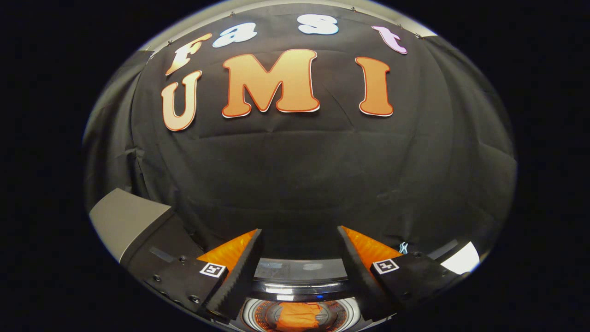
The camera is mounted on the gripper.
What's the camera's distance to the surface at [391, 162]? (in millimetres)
579 mm

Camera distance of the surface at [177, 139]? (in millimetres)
533 mm

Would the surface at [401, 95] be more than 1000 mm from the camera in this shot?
nope

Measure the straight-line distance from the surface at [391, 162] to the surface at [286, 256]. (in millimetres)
857 mm

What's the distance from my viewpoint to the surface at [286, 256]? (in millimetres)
780 mm

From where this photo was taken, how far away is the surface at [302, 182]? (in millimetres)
600 mm

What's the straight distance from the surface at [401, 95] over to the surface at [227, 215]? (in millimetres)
1088 mm

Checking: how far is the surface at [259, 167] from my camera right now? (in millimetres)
577 mm

